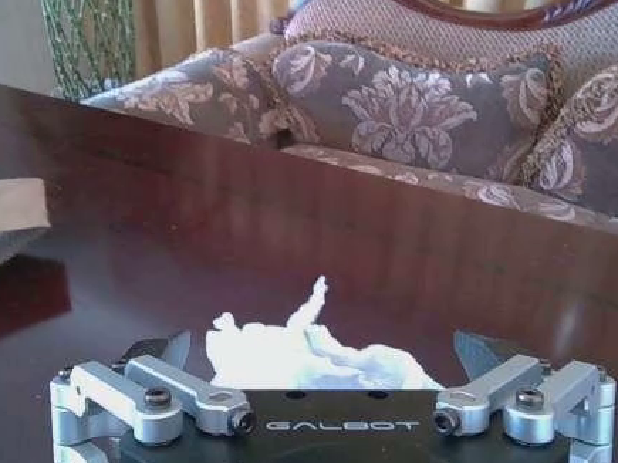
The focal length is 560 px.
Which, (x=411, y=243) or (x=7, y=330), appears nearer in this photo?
(x=7, y=330)

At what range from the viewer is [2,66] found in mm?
2493

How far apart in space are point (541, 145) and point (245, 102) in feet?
2.322

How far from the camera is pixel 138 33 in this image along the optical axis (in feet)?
8.568

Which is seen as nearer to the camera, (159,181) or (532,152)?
(159,181)

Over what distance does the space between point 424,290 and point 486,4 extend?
6.127 feet

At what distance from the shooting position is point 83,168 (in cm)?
42.1

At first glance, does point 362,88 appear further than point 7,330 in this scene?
Yes

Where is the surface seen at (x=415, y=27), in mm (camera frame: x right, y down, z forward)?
(281, -538, 1451)

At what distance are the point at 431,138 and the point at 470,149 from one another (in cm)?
9.5

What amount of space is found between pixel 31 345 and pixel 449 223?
25.1cm

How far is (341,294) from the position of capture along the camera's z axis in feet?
0.976

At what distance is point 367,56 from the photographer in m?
1.358

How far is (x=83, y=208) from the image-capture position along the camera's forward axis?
36.9 centimetres

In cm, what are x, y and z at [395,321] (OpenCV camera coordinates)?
(4.3, 4.5, 27.9)

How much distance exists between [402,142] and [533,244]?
3.384 feet

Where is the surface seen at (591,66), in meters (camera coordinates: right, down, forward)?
(0.640, -0.376, 1.252)

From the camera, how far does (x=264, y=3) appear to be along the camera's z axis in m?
2.307

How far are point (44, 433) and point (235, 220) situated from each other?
172mm

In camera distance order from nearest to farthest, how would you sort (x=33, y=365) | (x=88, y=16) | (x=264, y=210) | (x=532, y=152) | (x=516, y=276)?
(x=33, y=365) < (x=516, y=276) < (x=264, y=210) < (x=532, y=152) < (x=88, y=16)

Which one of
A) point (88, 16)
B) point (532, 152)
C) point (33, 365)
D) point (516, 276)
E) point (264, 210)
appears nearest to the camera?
point (33, 365)

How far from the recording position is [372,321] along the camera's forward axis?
279 millimetres

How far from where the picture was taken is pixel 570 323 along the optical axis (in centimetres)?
27.7
